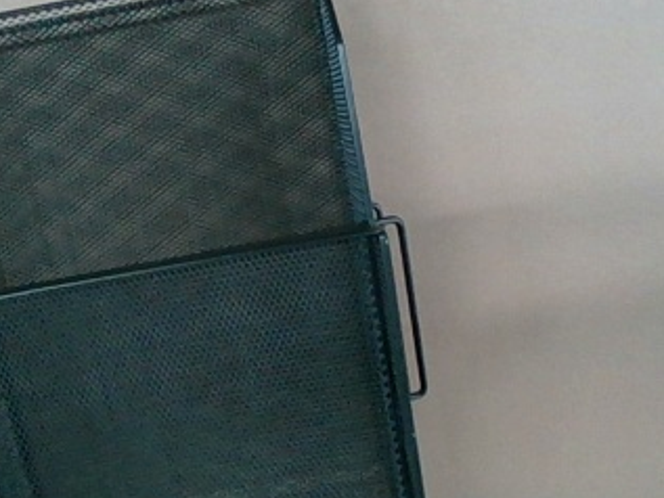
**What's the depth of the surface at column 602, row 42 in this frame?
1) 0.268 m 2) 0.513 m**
2

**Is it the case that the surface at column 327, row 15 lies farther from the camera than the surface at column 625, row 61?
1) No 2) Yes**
1

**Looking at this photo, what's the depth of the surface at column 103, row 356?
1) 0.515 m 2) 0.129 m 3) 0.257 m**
1

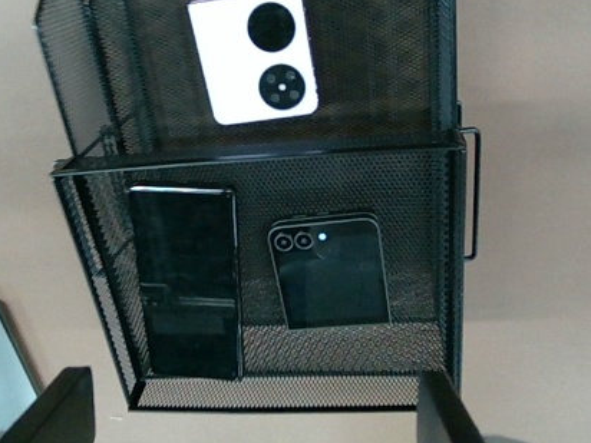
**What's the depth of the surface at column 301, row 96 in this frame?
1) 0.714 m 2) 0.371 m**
2

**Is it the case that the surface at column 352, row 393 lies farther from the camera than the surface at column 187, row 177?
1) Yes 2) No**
1

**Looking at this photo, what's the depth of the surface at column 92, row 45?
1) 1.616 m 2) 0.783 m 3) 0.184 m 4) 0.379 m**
4

